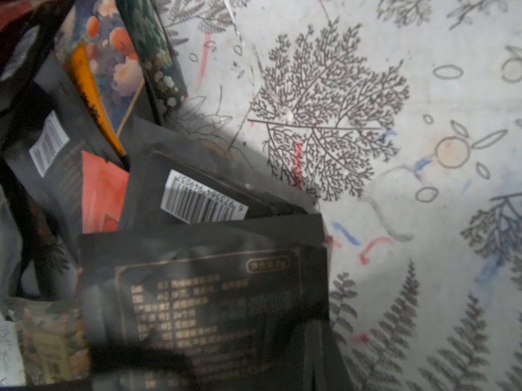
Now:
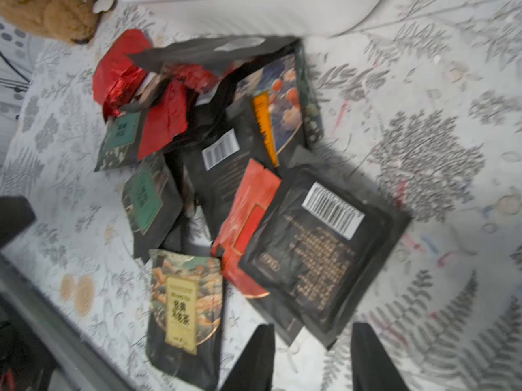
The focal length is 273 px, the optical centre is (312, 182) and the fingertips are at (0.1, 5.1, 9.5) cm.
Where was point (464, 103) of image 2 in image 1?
out of view
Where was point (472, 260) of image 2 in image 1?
[407, 248]
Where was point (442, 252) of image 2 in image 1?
[364, 243]
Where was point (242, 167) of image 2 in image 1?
[79, 165]
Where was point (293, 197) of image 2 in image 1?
[147, 197]
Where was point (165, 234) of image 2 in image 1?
[17, 275]
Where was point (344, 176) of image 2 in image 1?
[216, 151]
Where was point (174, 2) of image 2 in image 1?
out of view
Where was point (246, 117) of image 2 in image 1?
[66, 88]
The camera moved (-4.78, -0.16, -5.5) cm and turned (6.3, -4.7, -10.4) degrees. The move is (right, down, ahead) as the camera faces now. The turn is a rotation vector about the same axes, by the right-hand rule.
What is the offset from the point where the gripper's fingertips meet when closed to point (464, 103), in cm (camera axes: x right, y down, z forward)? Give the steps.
Match in image 1: out of view, so can't triangulate
Estimated depth ≈ 15.0 cm
Right of the camera ≈ 8.4 cm
Down from the camera ≈ -4.1 cm
Offset = (right, down, depth) - fingertips = (8.4, -4.1, 15.0) - (0.1, 5.1, 9.5) = (8.3, -9.2, 5.5) cm
Between the fingers? no
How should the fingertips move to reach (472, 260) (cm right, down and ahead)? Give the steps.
Match in image 1: (407, 248)
Lens distortion: small
Corrected for the turn = (407, 248) rotated by (-6.3, 4.7, 10.4) degrees = (420, 303)
Parallax in x = 420 - 472 = -52 px
Pixels from centre = 420 - 312 = 108 px
Depth = (focal length * move right - pixels from centre * move ahead) / parallax = (273 * (-4.78) - 108 * (-5.5)) / (-52) = (-1304.94 - (-594)) / (-52) = -710.94 / (-52) = 13.7 cm
Right of the camera ≈ 8.1 cm
Down from the camera ≈ 3.6 cm
Offset = (right, down, depth) - fingertips = (8.1, 3.6, 13.7) - (0.1, 5.1, 9.5) = (8.0, -1.5, 4.2) cm
Between the fingers? no
